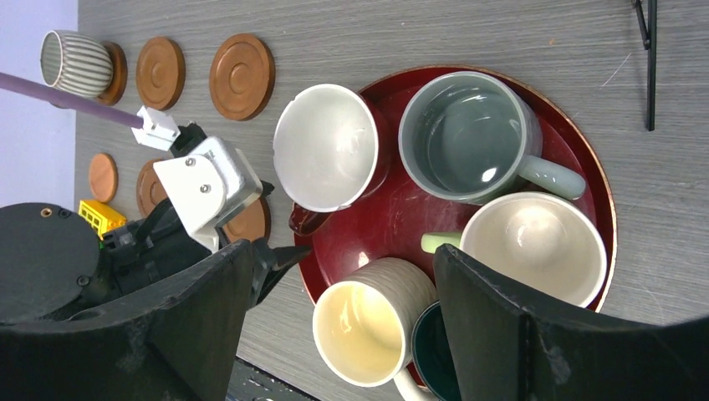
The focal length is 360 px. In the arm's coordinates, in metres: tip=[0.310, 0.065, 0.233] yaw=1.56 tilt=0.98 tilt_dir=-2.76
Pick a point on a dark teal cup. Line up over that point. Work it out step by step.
Dark teal cup: pixel (429, 342)
Where the gripper would land: (461, 223)
Offset right in the image ≈ -0.008 m
Offset up in the image ≈ -0.091 m
Image right, in the arm's axes = (cos(yaw), sin(yaw)) = (cos(1.56), sin(1.56)) = (0.011, 1.000)
Image up, in the arm's axes = (-sin(yaw), cos(yaw)) = (-1.000, 0.011)
Move = offset right × image right + offset up × image up = -0.008 × (0.011, 1.000) + (-0.091) × (-1.000, 0.011) = (0.091, -0.009) m
Goal = tip + move = (0.310, 0.065) + (0.091, -0.009) = (0.401, 0.056) m
Distance to move = √(0.091² + (-0.009)²) = 0.091 m
Already lined up (within 0.02 m)? 0.091 ≥ 0.02, so no
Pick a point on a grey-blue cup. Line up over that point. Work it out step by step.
Grey-blue cup: pixel (468, 129)
Where the gripper would land: (461, 223)
Offset right in the image ≈ 0.008 m
Offset up in the image ≈ 0.087 m
Image right, in the arm's axes = (cos(yaw), sin(yaw)) = (cos(1.56), sin(1.56)) = (0.011, 1.000)
Image up, in the arm's axes = (-sin(yaw), cos(yaw)) = (-1.000, 0.011)
Move = offset right × image right + offset up × image up = 0.008 × (0.011, 1.000) + 0.087 × (-1.000, 0.011) = (-0.087, 0.009) m
Goal = tip + move = (0.310, 0.065) + (-0.087, 0.009) = (0.223, 0.074) m
Distance to move = √((-0.087)² + 0.009²) = 0.087 m
Already lined up (within 0.02 m)? 0.087 ≥ 0.02, so no
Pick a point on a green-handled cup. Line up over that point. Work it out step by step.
Green-handled cup: pixel (530, 236)
Where the gripper would land: (461, 223)
Offset right in the image ≈ 0.063 m
Offset up in the image ≈ -0.004 m
Image right, in the arm's axes = (cos(yaw), sin(yaw)) = (cos(1.56), sin(1.56)) = (0.011, 1.000)
Image up, in the arm's axes = (-sin(yaw), cos(yaw)) = (-1.000, 0.011)
Move = offset right × image right + offset up × image up = 0.063 × (0.011, 1.000) + (-0.004) × (-1.000, 0.011) = (0.005, 0.063) m
Goal = tip + move = (0.310, 0.065) + (0.005, 0.063) = (0.315, 0.128) m
Distance to move = √(0.005² + 0.063²) = 0.063 m
Already lined up (within 0.02 m)? 0.063 ≥ 0.02, so no
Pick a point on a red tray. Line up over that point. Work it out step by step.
Red tray: pixel (375, 230)
Where the gripper would land: (461, 223)
Offset right in the image ≈ -0.089 m
Offset up in the image ≈ -0.010 m
Image right, in the arm's axes = (cos(yaw), sin(yaw)) = (cos(1.56), sin(1.56)) = (0.011, 1.000)
Image up, in the arm's axes = (-sin(yaw), cos(yaw)) = (-1.000, 0.011)
Move = offset right × image right + offset up × image up = -0.089 × (0.011, 1.000) + (-0.010) × (-1.000, 0.011) = (0.009, -0.089) m
Goal = tip + move = (0.310, 0.065) + (0.009, -0.089) = (0.319, -0.024) m
Distance to move = √(0.009² + (-0.089)²) = 0.089 m
Already lined up (within 0.02 m)? 0.089 ≥ 0.02, so no
